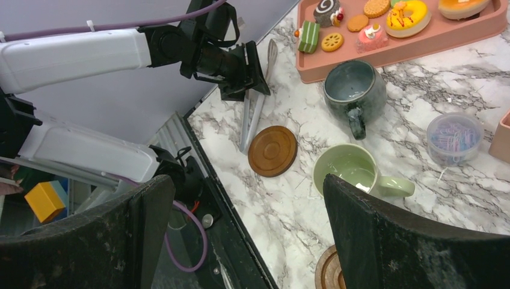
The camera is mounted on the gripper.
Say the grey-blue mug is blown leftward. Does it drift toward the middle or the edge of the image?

the middle

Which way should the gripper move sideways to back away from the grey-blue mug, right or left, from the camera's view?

left

